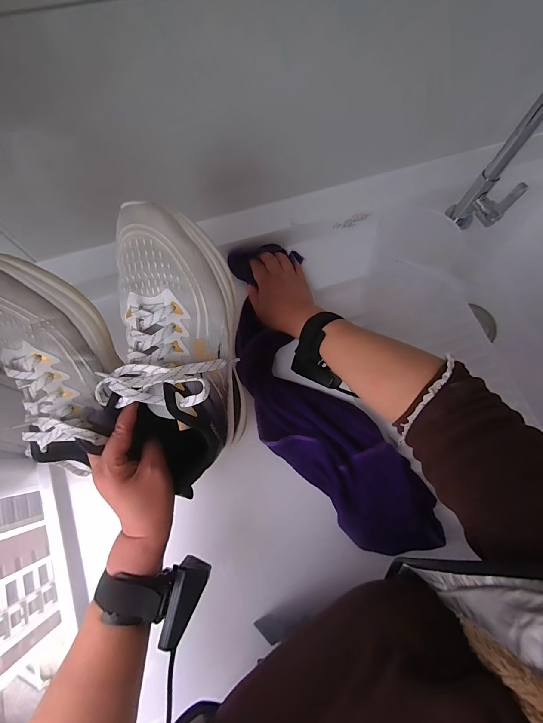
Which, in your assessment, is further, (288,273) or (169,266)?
(288,273)

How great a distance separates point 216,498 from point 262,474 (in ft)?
0.239

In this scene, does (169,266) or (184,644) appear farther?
(184,644)

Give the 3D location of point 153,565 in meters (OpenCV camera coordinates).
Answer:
(-0.107, 0.184, 0.295)

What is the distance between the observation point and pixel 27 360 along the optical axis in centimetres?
29.2

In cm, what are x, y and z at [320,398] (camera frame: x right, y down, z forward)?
(7.0, 5.3, 46.7)

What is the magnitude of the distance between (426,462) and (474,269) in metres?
0.846

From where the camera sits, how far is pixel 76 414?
302mm

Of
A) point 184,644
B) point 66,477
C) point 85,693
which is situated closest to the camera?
point 85,693

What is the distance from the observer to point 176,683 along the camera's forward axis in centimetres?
35.9

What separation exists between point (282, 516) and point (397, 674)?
0.975 ft

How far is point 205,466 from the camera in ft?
1.073

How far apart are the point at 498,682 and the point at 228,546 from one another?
0.345 metres

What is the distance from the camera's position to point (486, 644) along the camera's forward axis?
175 millimetres

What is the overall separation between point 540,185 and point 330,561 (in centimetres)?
86.1

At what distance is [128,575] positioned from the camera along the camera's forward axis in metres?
0.285

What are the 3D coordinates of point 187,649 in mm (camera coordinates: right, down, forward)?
(-98, 335, 380)

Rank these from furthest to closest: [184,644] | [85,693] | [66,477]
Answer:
[66,477] → [184,644] → [85,693]

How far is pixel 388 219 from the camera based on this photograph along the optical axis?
56.1 centimetres

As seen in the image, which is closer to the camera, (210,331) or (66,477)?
(210,331)

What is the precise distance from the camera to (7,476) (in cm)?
39.2

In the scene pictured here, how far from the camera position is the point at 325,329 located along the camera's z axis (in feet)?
1.346

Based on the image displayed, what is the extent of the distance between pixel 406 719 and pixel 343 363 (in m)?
0.282
